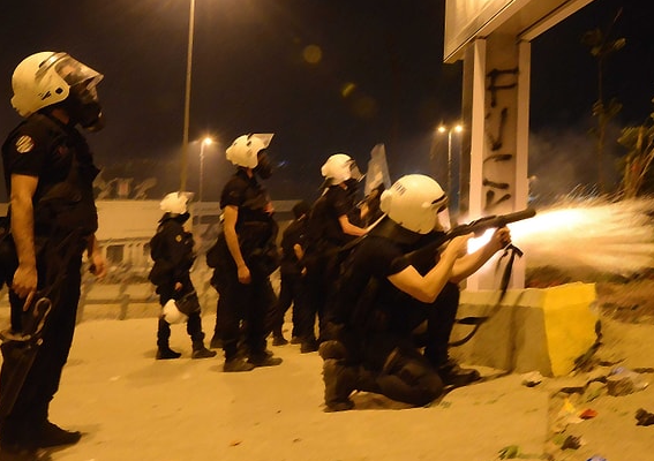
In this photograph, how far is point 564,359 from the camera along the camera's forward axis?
4.70 m

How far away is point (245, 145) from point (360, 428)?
3.09 m

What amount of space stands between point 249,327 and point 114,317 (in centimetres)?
745

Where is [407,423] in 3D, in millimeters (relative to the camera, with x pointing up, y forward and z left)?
(-1098, 3881, -459)

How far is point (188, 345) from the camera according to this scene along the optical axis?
8.44 m

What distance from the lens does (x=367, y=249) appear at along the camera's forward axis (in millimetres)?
4306

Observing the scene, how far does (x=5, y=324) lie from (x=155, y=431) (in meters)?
8.19

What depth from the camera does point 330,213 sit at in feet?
23.0

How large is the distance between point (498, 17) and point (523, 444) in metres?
3.72

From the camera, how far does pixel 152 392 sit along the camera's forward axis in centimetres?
559

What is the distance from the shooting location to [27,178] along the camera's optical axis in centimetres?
357

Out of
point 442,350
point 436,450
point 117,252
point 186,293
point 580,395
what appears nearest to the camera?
point 436,450

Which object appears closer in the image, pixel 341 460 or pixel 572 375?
pixel 341 460

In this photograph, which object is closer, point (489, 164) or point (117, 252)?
point (489, 164)

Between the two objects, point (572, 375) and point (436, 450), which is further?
point (572, 375)

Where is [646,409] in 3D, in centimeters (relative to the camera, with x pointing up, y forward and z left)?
(-91, 344, -162)

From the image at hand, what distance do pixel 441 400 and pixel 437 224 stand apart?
117 cm

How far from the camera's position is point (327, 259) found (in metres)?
7.15

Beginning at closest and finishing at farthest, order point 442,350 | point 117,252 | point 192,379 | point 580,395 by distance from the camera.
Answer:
point 580,395 < point 442,350 < point 192,379 < point 117,252

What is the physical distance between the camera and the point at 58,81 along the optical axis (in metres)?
3.82

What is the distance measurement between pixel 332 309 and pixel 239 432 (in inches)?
39.4

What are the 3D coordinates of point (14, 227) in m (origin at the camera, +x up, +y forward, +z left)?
(0.01, 3.54, 1.59)

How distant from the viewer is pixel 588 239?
5946mm
